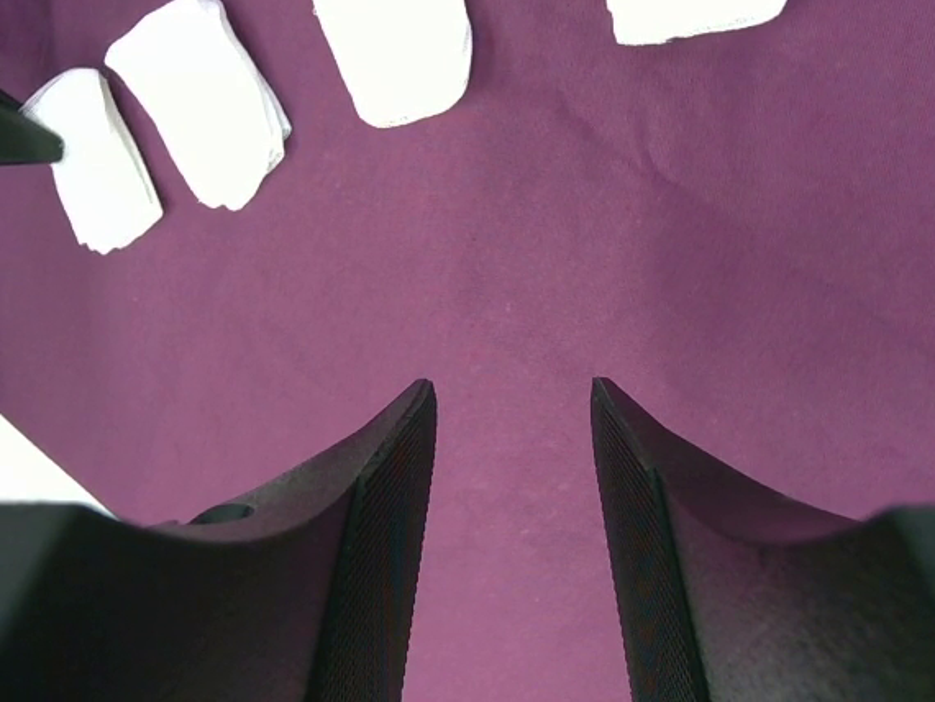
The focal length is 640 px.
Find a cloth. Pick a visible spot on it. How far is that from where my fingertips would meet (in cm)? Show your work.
Where the fingertips would meet: at (512, 392), depth ~ 14.9 cm
Cloth: at (223, 127), depth ~ 23.7 cm
Forward = object depth - fingertip depth = 23.7 - 14.9 = 8.8 cm
Right of the fingertips ~ -10.9 cm
Down from the fingertips ~ -8.7 cm
Distance = sqrt(forward**2 + right**2 + down**2) = sqrt(8.8**2 + (-10.9)**2 + (-8.7)**2) = 16.5 cm
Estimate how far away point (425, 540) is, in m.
0.27
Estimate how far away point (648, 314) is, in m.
0.21
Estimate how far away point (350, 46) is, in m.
0.22
